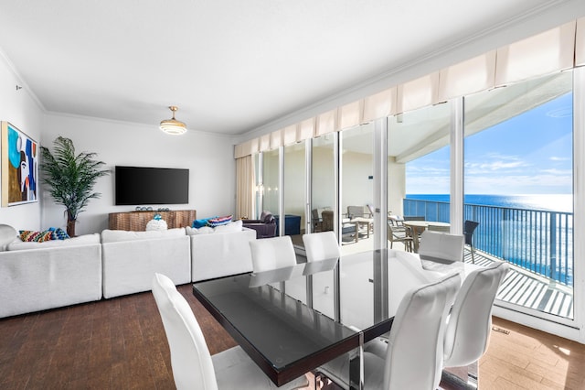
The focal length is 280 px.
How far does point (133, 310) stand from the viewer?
2.88 metres

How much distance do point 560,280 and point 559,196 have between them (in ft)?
2.40

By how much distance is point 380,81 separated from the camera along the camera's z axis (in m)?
3.60

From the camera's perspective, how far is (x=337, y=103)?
4305mm

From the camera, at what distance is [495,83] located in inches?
98.1

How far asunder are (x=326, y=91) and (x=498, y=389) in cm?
377

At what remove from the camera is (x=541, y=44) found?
223 centimetres

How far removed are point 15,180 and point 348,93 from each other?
451 cm

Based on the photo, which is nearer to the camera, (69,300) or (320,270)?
(320,270)

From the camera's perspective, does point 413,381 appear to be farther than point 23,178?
No

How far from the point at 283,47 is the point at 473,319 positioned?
2.82 meters

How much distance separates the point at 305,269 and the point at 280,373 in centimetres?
119

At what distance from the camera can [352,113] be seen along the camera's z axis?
12.9 ft

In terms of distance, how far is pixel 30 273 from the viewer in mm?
2705

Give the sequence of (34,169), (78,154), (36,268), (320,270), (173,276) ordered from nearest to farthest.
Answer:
(320,270) < (36,268) < (173,276) < (34,169) < (78,154)

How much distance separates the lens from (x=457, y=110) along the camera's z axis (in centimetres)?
296

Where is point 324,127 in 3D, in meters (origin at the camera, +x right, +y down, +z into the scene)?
(0.51, -1.09, 4.46)

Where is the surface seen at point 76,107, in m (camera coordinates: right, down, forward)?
(-3.95, -1.60, 5.05)

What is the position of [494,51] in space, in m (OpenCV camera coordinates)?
(1.83, -1.29, 2.49)

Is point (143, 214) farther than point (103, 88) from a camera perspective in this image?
Yes

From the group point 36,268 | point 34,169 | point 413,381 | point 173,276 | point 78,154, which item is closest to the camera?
point 413,381

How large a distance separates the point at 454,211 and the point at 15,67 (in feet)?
17.8

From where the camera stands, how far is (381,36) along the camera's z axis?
268 cm
